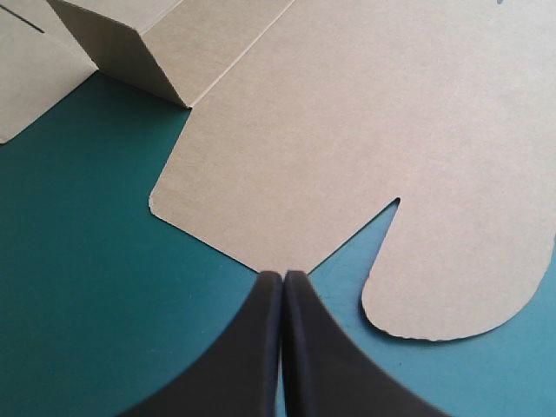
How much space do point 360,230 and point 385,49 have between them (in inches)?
7.74

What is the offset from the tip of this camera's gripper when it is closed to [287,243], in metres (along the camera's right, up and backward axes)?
(0.006, -0.003, -0.150)

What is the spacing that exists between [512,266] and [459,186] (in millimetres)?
63

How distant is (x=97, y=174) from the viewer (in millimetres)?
300

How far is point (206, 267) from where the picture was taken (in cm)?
26.2

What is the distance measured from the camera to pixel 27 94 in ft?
1.118

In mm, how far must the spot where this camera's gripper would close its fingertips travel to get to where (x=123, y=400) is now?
146

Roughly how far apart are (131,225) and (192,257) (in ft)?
0.154

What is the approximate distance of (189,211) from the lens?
0.283 meters

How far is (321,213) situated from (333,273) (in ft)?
0.141

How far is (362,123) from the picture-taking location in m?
0.336

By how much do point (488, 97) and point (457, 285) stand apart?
0.181 meters

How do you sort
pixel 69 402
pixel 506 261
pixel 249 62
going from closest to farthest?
pixel 69 402 → pixel 506 261 → pixel 249 62

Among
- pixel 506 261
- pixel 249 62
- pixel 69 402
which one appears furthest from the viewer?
pixel 249 62

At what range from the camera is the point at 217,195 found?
0.292 metres

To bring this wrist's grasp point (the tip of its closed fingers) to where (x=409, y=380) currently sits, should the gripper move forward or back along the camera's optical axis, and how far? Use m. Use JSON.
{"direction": "forward", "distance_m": 0.106}

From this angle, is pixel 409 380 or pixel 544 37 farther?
pixel 544 37

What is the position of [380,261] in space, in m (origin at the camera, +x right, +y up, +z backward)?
(0.065, -0.046, -0.267)

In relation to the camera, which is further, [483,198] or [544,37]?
[544,37]

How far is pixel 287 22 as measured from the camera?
413 mm

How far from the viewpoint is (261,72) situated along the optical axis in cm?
36.9

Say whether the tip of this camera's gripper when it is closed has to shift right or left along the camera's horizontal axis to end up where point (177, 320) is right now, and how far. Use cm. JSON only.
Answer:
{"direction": "left", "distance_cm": 5.7}

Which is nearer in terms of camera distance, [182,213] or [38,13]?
[182,213]

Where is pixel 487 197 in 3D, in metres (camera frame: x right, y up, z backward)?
(0.145, -0.006, -0.297)

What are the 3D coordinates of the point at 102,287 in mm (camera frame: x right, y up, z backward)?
(-102, -58, -253)

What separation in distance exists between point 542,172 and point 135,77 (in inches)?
12.20

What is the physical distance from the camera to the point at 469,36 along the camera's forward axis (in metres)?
0.409
